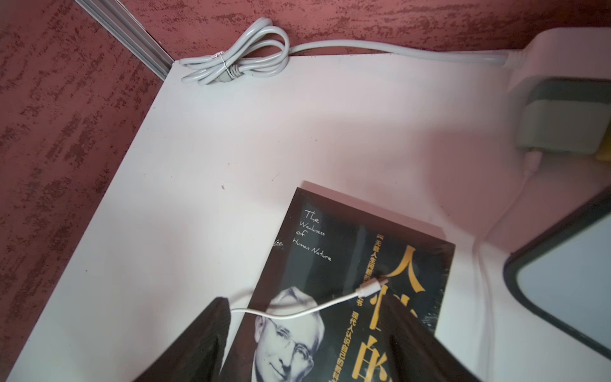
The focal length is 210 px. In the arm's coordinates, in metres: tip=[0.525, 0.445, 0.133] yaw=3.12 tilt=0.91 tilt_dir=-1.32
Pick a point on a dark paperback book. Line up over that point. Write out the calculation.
Dark paperback book: at (347, 330)
Going straight down, the gripper lands at: (339, 298)
Error right in the image: about 0.004 m
Error up in the image: about -0.022 m
Image right, in the arm's axes = (cos(yaw), sin(yaw)) = (cos(3.12), sin(3.12)) = (-1.000, 0.022)
Image up, in the arm's axes = (-sin(yaw), cos(yaw)) = (-0.022, -1.000)
Move = error right * image right + error up * image up = 0.004 * (-1.000, 0.022) + (-0.022) * (-0.022, -1.000) = (-0.004, 0.022) m
Target = tip + move = (0.525, 0.445) + (-0.004, 0.022) = (0.521, 0.467) m
Distance to move = sqrt((-0.004)^2 + 0.022^2) = 0.022 m
Lined up before the move (within 0.02 m)? 0.022 >= 0.02, so no
